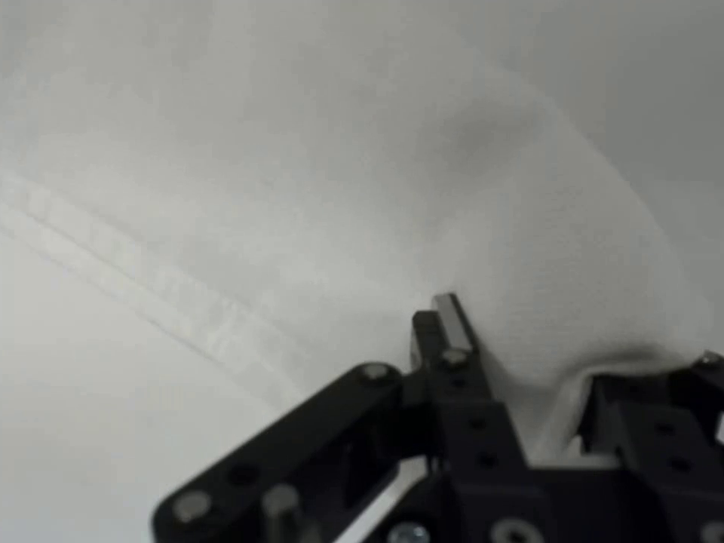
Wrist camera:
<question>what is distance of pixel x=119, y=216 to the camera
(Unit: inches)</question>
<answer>Roughly 8.5 in</answer>
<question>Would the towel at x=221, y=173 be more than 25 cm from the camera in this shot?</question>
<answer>No</answer>
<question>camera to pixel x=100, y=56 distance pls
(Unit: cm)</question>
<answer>Roughly 19.6 cm</answer>
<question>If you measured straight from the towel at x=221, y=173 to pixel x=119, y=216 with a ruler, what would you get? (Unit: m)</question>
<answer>Roughly 0.049 m</answer>
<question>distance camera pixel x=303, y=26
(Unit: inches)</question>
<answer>Roughly 6.9 in</answer>
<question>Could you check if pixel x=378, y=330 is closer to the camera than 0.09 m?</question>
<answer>No</answer>
